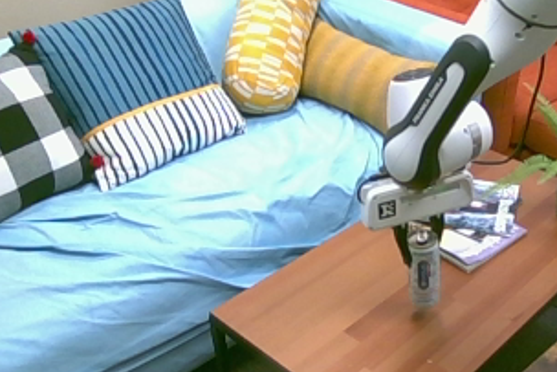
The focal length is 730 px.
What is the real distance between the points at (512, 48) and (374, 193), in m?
0.368
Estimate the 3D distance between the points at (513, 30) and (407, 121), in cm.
19.3
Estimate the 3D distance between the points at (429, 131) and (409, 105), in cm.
13.6
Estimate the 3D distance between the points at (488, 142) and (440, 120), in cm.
15.0
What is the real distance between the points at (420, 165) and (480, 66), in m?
0.169
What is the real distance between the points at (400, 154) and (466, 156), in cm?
10.5
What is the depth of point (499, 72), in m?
0.897
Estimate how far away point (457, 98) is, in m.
0.920
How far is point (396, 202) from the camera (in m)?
1.195
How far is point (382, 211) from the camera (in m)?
1.191
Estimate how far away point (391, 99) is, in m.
1.105
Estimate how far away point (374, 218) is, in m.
1.193
